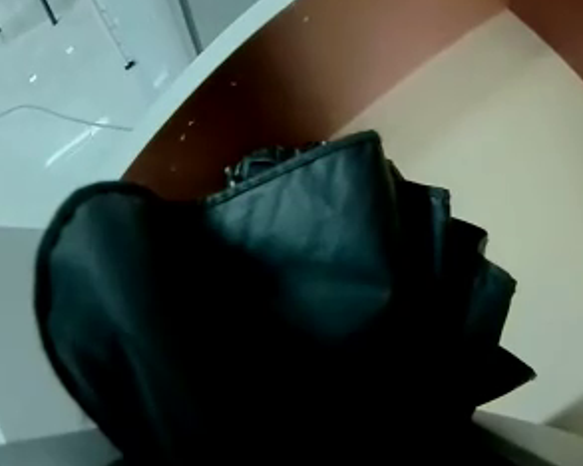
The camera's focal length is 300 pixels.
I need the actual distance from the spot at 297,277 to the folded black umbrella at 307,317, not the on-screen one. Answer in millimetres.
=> My estimate is 12 mm.
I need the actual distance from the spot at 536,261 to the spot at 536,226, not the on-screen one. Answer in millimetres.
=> My estimate is 23 mm.
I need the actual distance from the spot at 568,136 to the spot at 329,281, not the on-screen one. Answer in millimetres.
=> My estimate is 194 mm.
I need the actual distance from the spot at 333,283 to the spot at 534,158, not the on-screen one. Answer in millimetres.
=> My estimate is 168 mm.
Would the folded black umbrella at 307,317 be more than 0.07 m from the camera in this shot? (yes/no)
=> Yes
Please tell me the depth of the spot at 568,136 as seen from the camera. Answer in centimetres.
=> Roughly 14.3 cm from the viewpoint.
